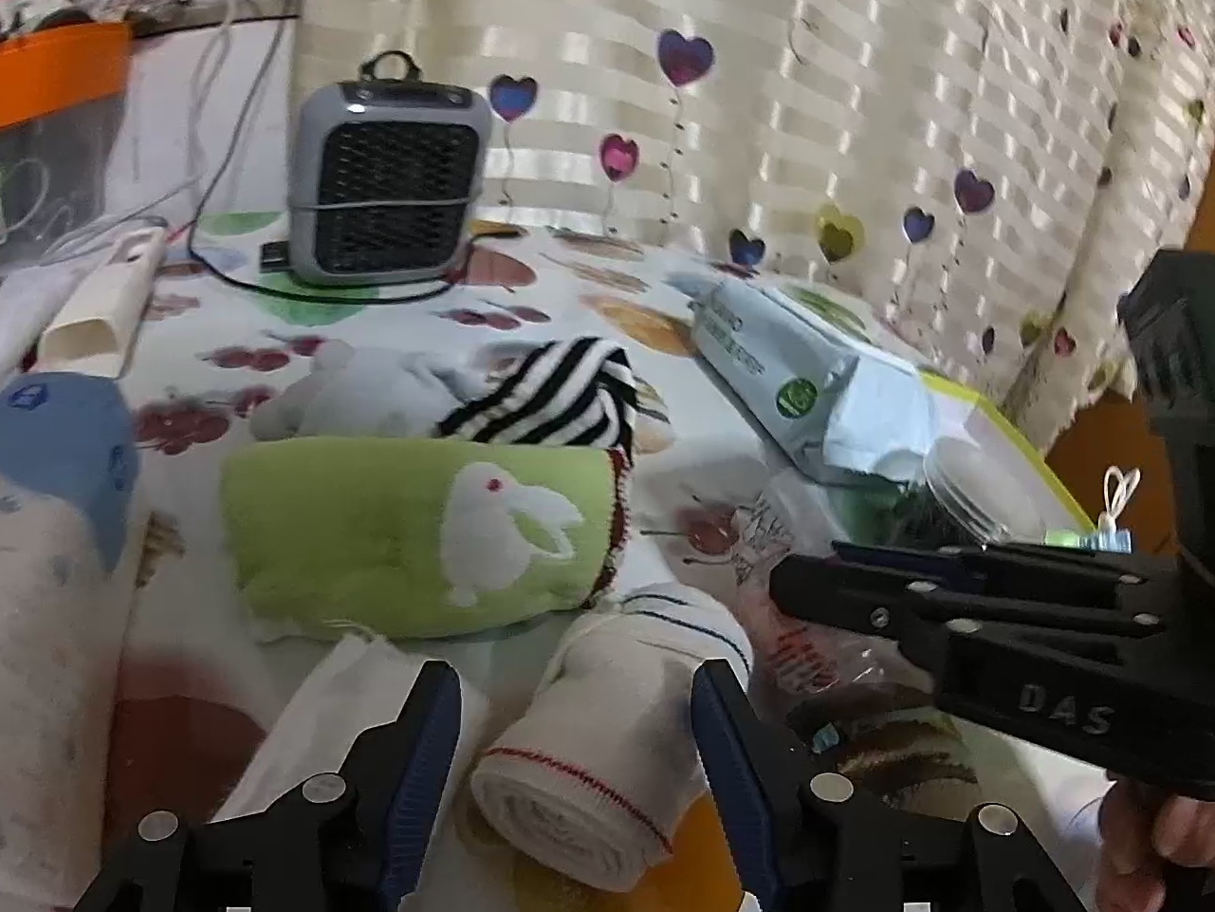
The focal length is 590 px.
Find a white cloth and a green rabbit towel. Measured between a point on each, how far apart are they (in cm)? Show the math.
White cloth: at (586, 784), depth: about 10.6 cm
Green rabbit towel: at (386, 535), depth: about 14.5 cm
Gap in the image plane: about 6.9 cm
Depth gap = 14.5 - 10.6 = 3.9 cm
Distance = sqrt(gap in the image plane^2 + depth gap^2) = sqrt(6.9^2 + 3.9^2) = 7.9 cm
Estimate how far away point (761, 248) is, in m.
0.598
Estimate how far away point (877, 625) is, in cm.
13.1
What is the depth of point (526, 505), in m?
0.152
